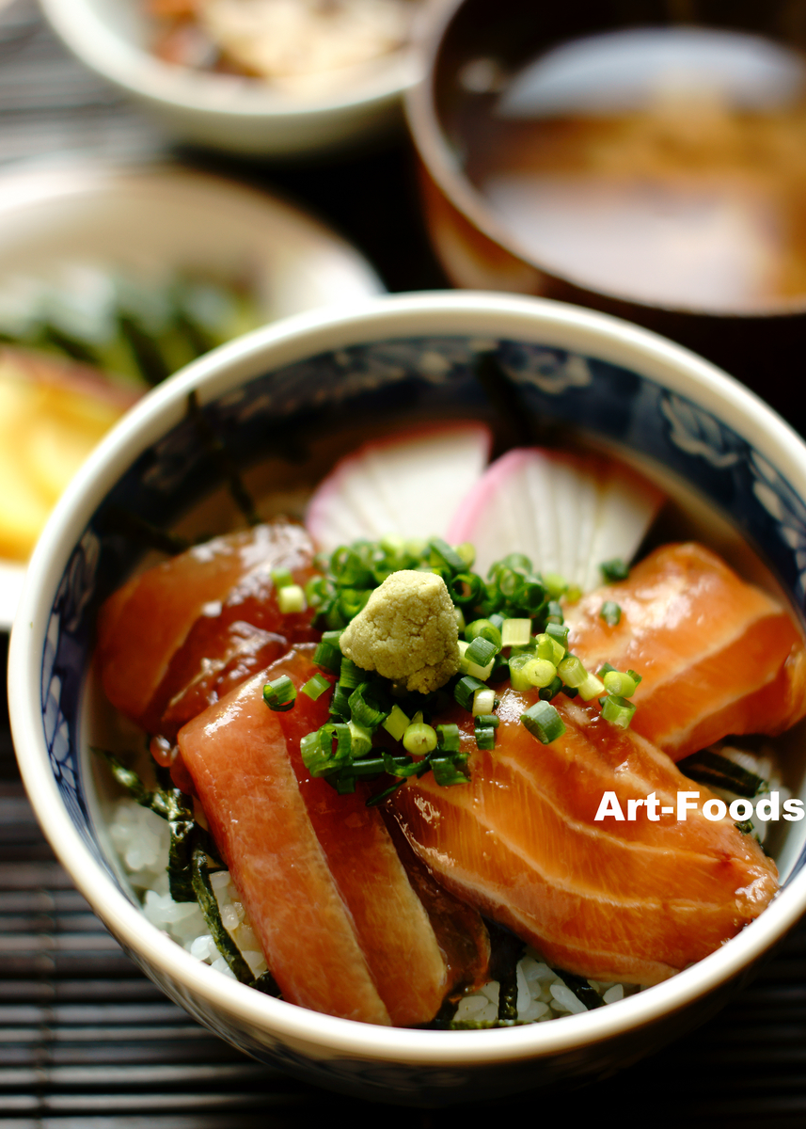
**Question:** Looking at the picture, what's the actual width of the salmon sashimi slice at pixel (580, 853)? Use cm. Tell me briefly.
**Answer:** Roughly 3.8cm.

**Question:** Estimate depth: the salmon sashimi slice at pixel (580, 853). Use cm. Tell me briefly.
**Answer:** Around 20.7cm.

